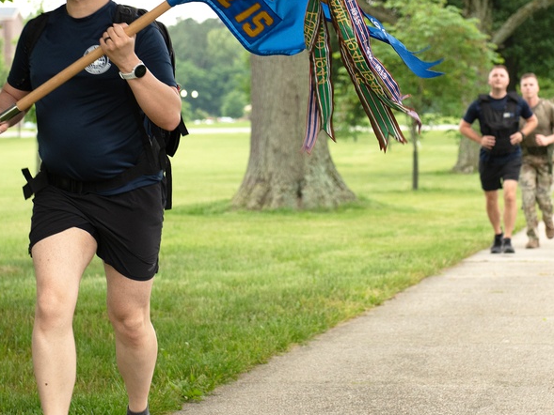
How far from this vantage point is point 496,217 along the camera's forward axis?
43.9 feet

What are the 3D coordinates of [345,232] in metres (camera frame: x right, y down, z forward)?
(0.92, 0.34, 16.37)

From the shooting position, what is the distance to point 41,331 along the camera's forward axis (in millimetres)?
4498

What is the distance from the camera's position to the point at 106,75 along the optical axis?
4.57 metres

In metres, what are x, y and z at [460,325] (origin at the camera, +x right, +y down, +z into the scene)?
(1.28, 0.82, 8.49)

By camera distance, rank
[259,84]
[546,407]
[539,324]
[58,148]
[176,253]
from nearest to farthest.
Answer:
[58,148]
[546,407]
[539,324]
[176,253]
[259,84]

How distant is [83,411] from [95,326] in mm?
2504

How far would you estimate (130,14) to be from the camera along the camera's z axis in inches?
181

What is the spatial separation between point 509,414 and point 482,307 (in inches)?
141

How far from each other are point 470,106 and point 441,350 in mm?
6342

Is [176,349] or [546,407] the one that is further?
[176,349]

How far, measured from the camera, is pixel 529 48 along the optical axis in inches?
1439

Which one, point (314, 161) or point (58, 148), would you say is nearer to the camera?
point (58, 148)

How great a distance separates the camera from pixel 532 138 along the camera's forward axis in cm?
1381

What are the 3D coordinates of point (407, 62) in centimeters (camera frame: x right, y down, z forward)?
(56, -63, 521)

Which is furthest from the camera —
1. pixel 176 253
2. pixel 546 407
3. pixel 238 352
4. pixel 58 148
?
pixel 176 253

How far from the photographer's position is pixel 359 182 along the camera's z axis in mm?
32799

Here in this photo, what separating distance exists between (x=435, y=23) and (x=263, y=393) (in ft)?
70.5

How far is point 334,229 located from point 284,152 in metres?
3.33

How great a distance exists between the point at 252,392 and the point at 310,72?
185 cm

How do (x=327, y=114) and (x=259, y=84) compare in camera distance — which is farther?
(x=259, y=84)

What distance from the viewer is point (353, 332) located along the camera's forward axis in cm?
820

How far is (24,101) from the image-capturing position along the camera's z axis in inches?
180
